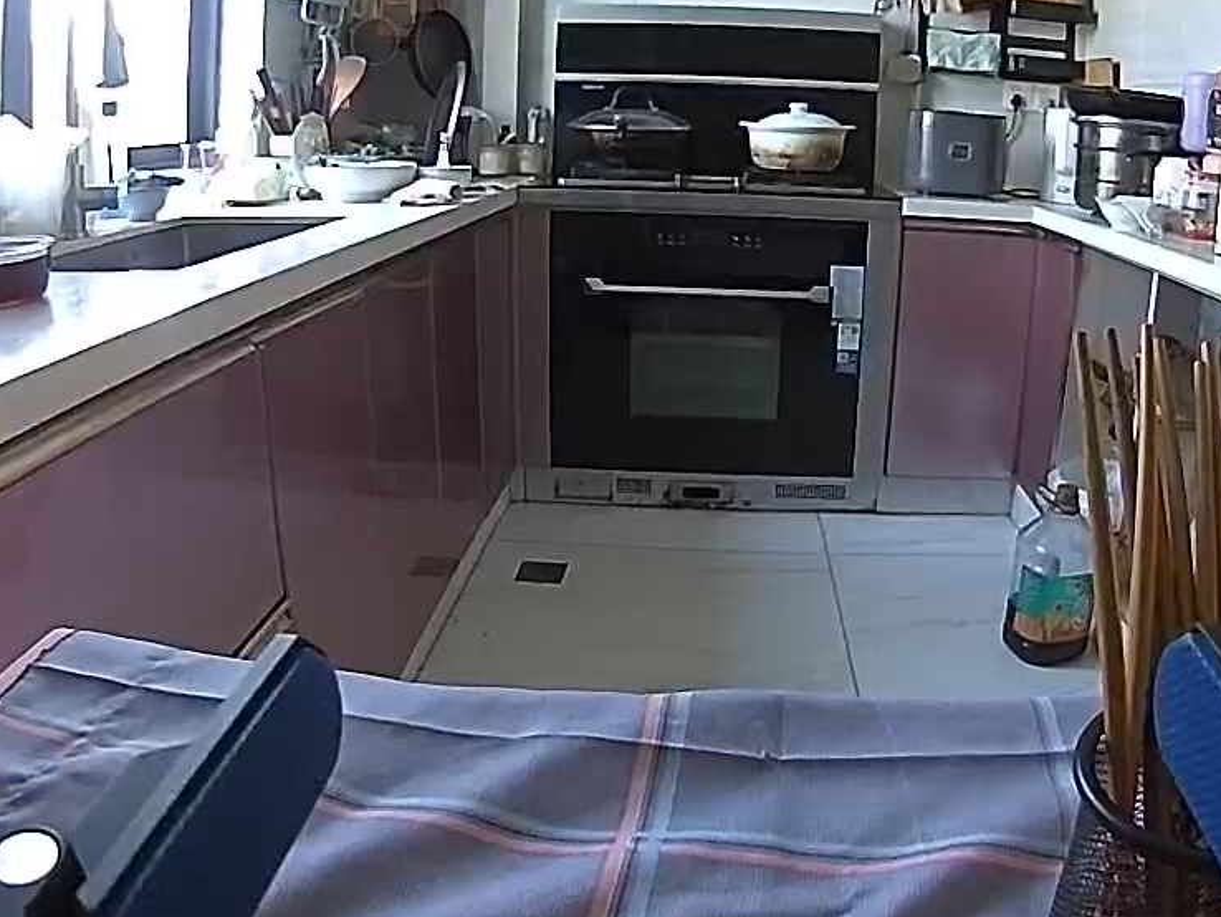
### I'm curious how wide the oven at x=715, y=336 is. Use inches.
32.9 in or so.

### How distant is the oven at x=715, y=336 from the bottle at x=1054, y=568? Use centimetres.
Estimated: 102.7 cm.

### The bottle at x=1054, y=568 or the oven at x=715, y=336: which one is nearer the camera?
The nearer one is the bottle.

